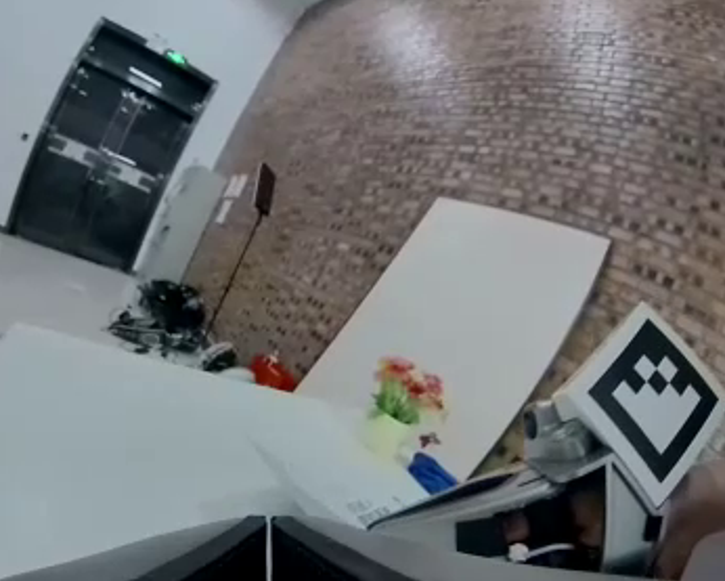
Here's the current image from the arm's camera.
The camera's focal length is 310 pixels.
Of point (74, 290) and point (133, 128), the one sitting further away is point (133, 128).
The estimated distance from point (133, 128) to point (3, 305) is 3.43 m.
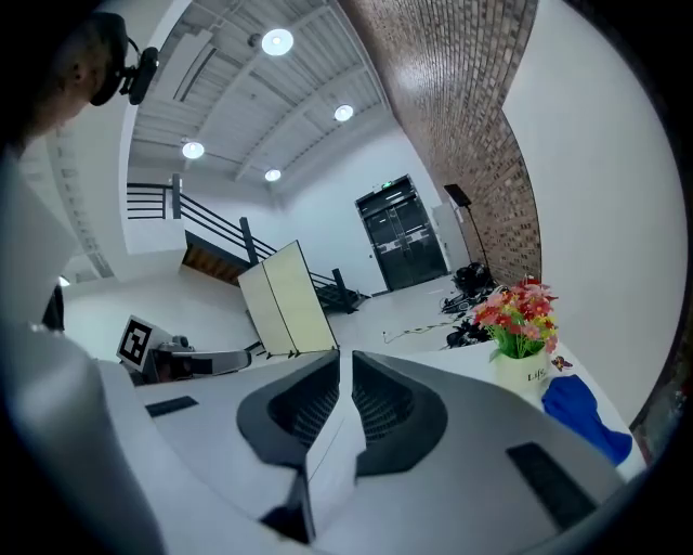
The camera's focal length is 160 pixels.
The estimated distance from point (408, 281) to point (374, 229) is 2.01 m.
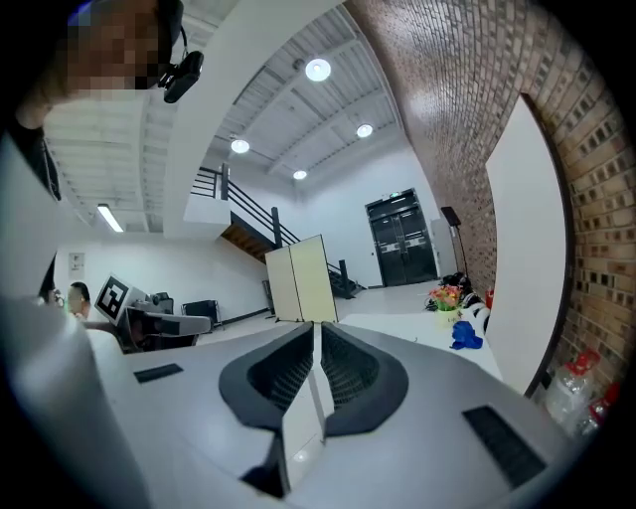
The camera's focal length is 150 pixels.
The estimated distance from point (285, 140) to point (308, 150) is 1.09 m.
